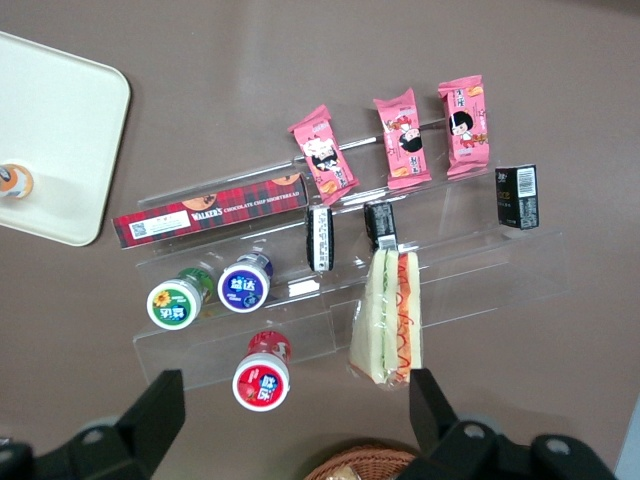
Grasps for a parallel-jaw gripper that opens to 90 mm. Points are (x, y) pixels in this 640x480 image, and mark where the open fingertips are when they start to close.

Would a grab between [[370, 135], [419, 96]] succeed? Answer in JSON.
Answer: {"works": true}

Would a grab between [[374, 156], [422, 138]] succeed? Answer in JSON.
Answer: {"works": true}

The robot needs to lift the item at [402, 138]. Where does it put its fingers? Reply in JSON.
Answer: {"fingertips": [[367, 149], [429, 141]]}

